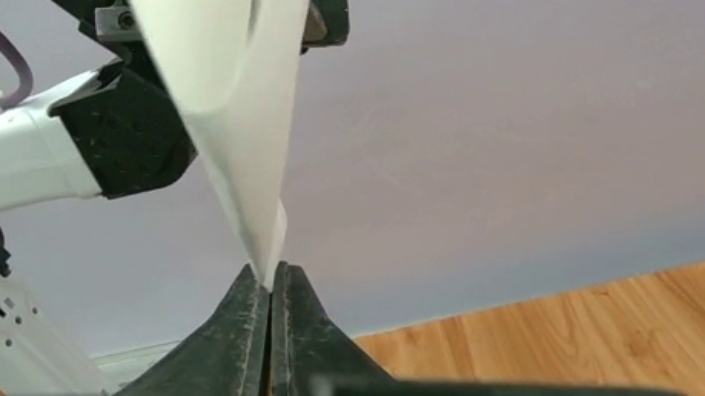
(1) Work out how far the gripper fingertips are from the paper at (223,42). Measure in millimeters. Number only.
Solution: 80
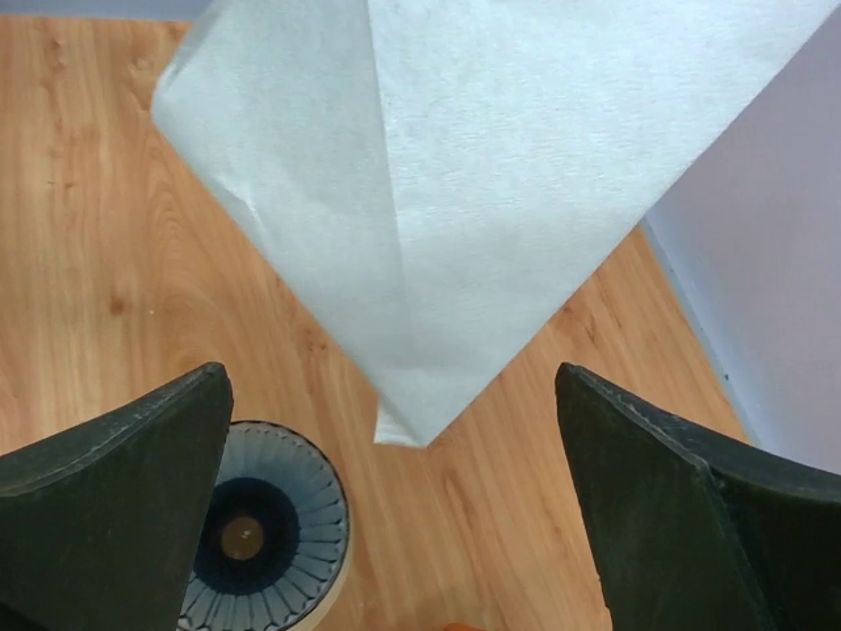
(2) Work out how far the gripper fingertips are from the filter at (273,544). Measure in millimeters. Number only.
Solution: 203
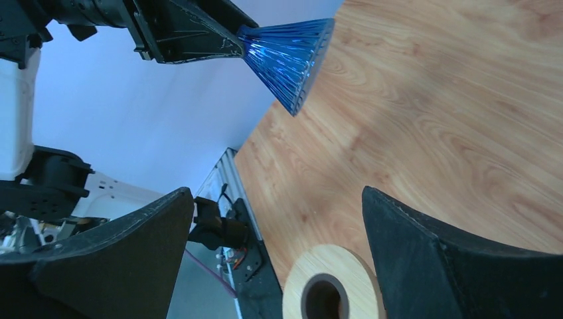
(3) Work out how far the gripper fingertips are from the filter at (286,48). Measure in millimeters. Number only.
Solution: 139
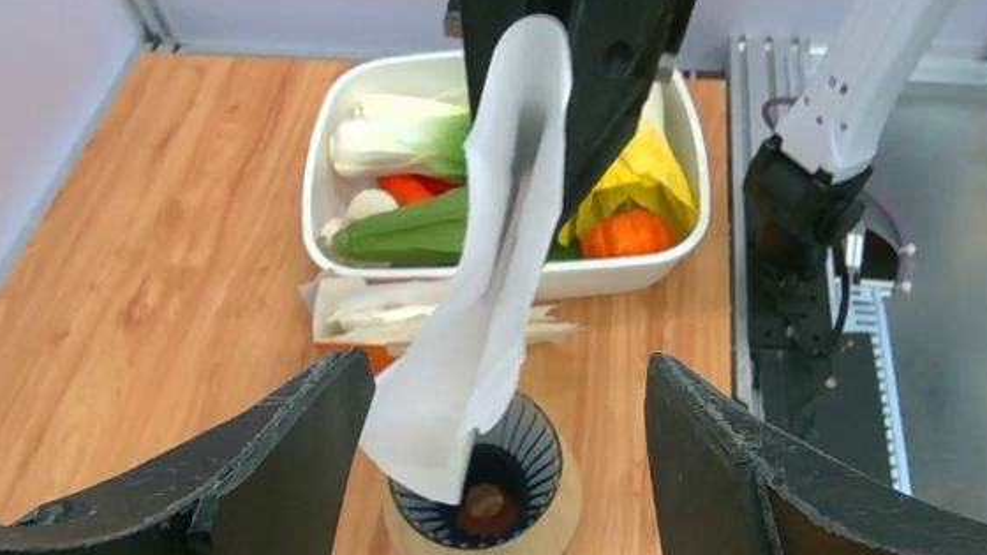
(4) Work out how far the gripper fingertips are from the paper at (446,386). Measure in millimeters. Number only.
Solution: 50
